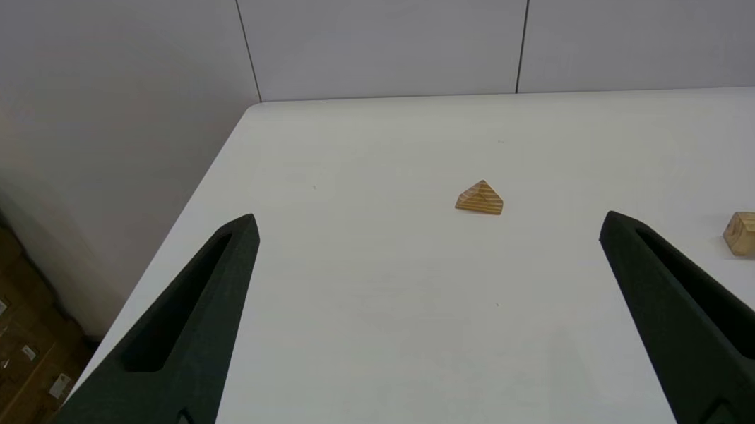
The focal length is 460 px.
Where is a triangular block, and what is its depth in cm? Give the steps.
Location: (479, 199)
Opposite edges: (463, 193), (502, 199)
Size in pixels = sqrt((502 - 463)**2 + (199 - 193)**2) = 39 px
Real size ~ 4.2 cm
Depth = focal length * real size / size in pixels = 460 * 4.2 / 39 = 49.5 cm
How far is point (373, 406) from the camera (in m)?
0.315
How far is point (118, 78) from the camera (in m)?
0.688
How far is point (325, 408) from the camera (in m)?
0.314
